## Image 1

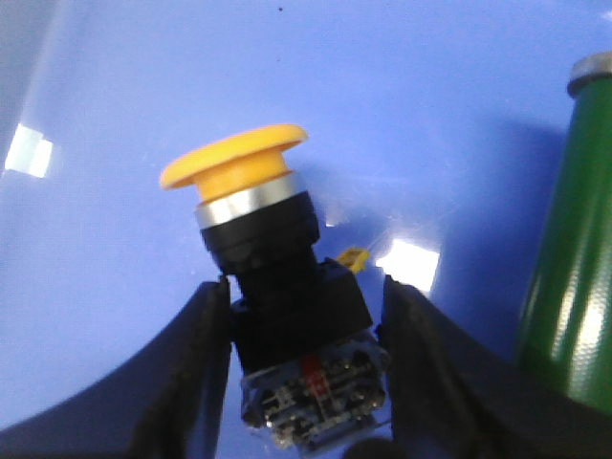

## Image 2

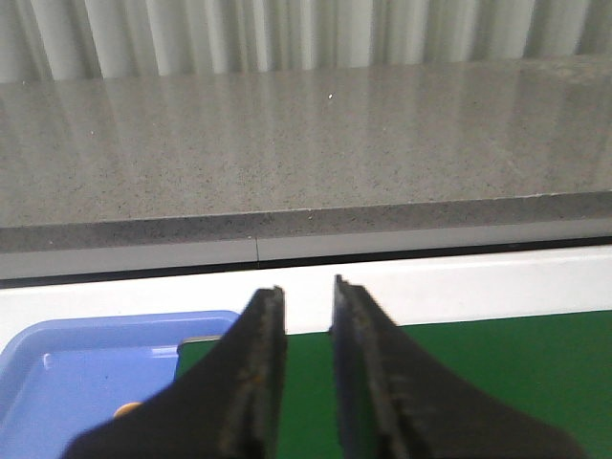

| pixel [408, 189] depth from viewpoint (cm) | 62 |
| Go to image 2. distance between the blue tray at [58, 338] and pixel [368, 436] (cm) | 54 |
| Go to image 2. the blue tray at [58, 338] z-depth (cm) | 52 |
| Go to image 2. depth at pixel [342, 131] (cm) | 78 |
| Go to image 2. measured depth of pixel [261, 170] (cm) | 68 |
